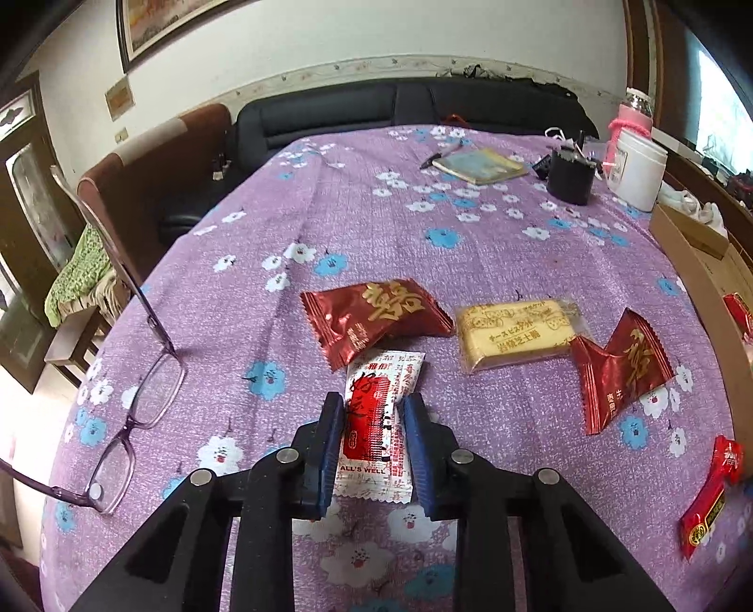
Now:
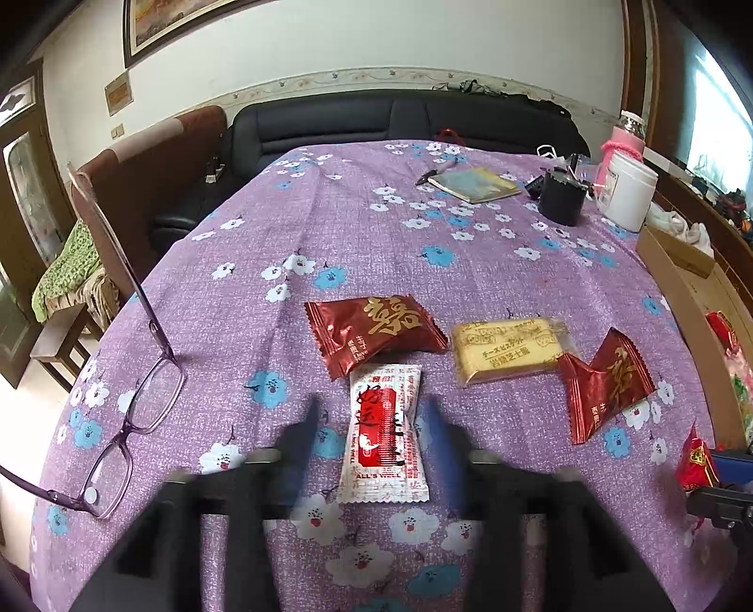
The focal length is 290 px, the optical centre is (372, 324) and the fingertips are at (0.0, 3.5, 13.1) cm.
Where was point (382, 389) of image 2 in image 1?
[377, 377]
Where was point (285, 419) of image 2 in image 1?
[282, 411]
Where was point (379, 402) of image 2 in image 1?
[371, 391]
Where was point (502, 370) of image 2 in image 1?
[511, 355]
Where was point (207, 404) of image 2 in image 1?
[206, 397]
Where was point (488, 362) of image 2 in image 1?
[495, 347]
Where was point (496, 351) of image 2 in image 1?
[504, 335]
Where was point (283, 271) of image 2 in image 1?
[283, 260]
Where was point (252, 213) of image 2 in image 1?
[253, 205]
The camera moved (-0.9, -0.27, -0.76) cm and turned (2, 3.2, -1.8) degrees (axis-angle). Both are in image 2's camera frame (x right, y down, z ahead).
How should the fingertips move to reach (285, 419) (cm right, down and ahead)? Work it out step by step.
Same point in image 1: (282, 411)
Lens distortion: small
Corrected for the turn = (282, 411) rotated by (-2, -3.2, 1.8) degrees = (260, 421)
Shift in x = 260 − 285 = -25 px
Pixels from centre = 260 − 372 = -112 px
Depth = (focal length × move right − pixels from centre × move ahead) / shift = (290 × (-0.9) − (-112) × (-0.76)) / (-25) = (-261 − 85.12) / (-25) = -346.12 / (-25) = 13.8 cm
Right of the camera ≈ -4.4 cm
Down from the camera ≈ 4.9 cm
From the fingertips = (right, down, depth) − fingertips = (-4.4, 4.9, 13.8) − (0.0, 3.5, 13.1) = (-4.4, 1.4, 0.7) cm
Between the fingers? maybe
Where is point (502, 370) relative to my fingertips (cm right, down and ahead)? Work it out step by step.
Same point in image 1: (511, 355)
Lens distortion: small
Corrected for the turn = (511, 355) rotated by (-2, -3.2, 1.8) degrees = (491, 368)
Shift in x = 491 − 502 = -11 px
Pixels from centre = 491 − 372 = 119 px
Depth = (focal length × move right − pixels from centre × move ahead) / shift = (290 × (-0.9) − 119 × (-0.76)) / (-11) = (-261 − (-90.44)) / (-11) = -170.56 / (-11) = 15.5 cm
Right of the camera ≈ 7.6 cm
Down from the camera ≈ 2.7 cm
From the fingertips = (right, down, depth) − fingertips = (7.6, 2.7, 15.5) − (0.0, 3.5, 13.1) = (7.6, -0.8, 2.4) cm
Between the fingers? no
